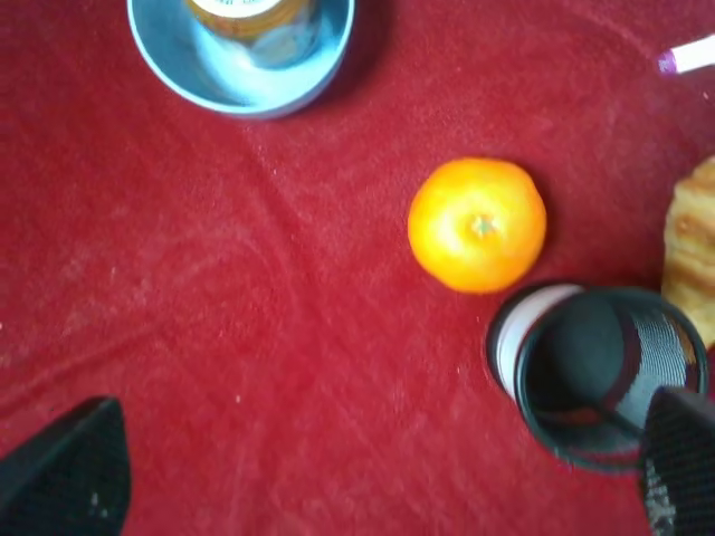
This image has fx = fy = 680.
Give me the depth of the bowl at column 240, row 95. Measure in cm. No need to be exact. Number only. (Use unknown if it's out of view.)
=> 39
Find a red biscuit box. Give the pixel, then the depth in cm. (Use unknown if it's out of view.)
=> unknown
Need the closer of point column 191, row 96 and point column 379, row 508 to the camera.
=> point column 191, row 96
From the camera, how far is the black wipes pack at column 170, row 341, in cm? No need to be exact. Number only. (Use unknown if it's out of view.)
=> unknown
